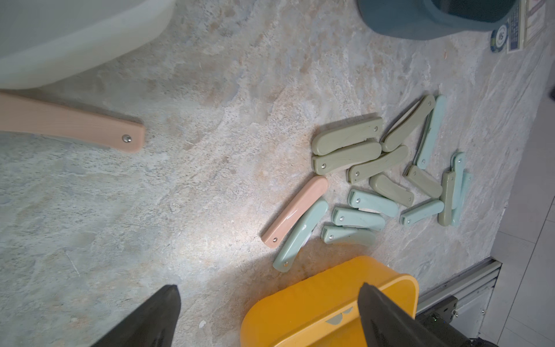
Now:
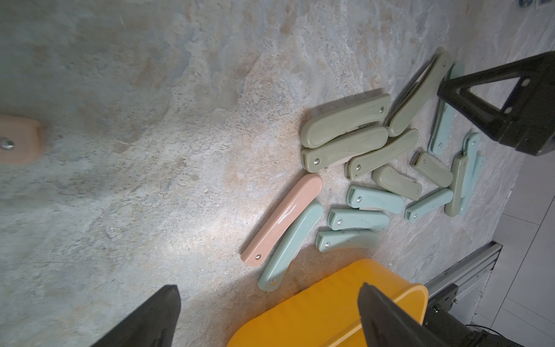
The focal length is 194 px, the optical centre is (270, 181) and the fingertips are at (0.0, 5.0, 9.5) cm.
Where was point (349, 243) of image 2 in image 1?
[349, 238]
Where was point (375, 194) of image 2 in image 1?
[372, 197]
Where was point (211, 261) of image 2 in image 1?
[238, 239]
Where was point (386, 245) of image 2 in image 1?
[383, 247]
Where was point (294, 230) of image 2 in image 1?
[304, 221]
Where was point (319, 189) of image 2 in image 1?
[325, 189]
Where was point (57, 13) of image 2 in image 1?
[165, 61]
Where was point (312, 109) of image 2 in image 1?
[321, 126]
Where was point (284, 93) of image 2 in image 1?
[300, 113]
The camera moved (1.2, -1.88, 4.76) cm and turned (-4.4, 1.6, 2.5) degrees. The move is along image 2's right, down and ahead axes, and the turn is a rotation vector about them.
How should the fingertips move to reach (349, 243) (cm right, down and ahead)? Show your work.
In image 1: (349, 238)
Lens distortion: small
With the camera's turn undone = (349, 238) rotated by (4.4, -1.6, -2.5) degrees = (343, 218)
Disparity in y = 218 - 243 = -25 px
Pixels from centre = 218 - 181 = 37 px
Depth = (focal length * move down - pixels from centre * move ahead) / disparity = (194 * (-1.88) - 37 * 4.76) / (-25) = (-364.72 - 176.12) / (-25) = -540.84 / (-25) = 21.6 cm
Right of the camera ≈ 8.7 cm
Down from the camera ≈ 6.5 cm
Offset = (right, down, depth) - fingertips = (8.7, 6.5, 21.6) - (0.0, 5.0, 9.5) = (8.7, 1.5, 12.1) cm
If I closed now, would that point be between the fingertips? no
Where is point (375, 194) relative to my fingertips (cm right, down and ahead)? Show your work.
In image 1: (372, 197)
Lens distortion: small
With the camera's turn undone = (372, 197) rotated by (4.4, -1.6, -2.5) degrees = (365, 178)
Disparity in y = 178 - 194 = -16 px
Pixels from centre = 178 - 181 = -3 px
Depth = (focal length * move down - pixels from centre * move ahead) / disparity = (194 * (-1.88) - (-3) * 4.76) / (-16) = (-364.72 - (-14.28)) / (-16) = -350.44 / (-16) = 21.9 cm
Right of the camera = (x - centre x) * depth / focal length = (375 - 270) * 21.9 / 194 = 11.9 cm
Down from the camera = (y - centre y) * depth / focal length = (194 - 181) * 21.9 / 194 = 1.5 cm
Offset = (right, down, depth) - fingertips = (11.9, 1.5, 21.9) - (0.0, 5.0, 9.5) = (11.9, -3.5, 12.4) cm
If I closed now, would that point be between the fingertips? no
